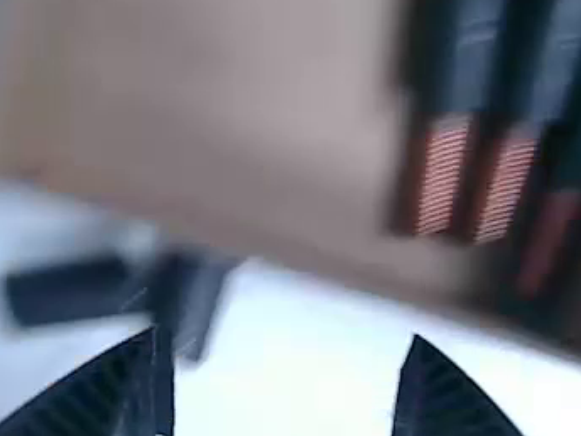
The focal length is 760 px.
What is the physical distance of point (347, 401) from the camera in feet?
0.704

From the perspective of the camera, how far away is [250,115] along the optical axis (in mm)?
196

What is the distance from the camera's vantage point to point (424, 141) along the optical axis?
0.638ft

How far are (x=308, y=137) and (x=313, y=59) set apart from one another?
0.019 meters

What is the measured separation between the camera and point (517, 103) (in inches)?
7.45

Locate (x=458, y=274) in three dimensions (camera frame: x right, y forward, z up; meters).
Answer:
(0.044, 0.207, -0.015)

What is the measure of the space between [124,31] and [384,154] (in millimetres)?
73

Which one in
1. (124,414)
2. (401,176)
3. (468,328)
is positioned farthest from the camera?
(401,176)

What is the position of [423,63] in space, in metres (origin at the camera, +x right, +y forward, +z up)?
(0.032, 0.192, 0.037)

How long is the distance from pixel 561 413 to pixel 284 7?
0.439 feet

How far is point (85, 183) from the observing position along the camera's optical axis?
193 millimetres

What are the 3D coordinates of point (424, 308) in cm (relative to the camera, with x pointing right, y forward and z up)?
(3.0, 17.5, -2.0)

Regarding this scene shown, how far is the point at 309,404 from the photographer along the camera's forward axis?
0.701 ft

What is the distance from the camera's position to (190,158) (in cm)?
19.6

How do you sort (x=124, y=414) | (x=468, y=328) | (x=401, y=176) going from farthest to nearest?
(x=401, y=176)
(x=468, y=328)
(x=124, y=414)

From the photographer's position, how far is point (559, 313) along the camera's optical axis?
203mm

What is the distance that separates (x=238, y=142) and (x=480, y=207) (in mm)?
62

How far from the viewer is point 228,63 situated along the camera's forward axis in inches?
7.62

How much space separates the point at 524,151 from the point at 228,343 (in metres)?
0.090

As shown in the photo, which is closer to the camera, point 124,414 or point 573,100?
point 124,414

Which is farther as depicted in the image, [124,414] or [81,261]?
[81,261]

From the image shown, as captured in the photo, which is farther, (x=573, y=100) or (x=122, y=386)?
(x=573, y=100)

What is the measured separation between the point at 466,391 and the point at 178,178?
10.2 cm
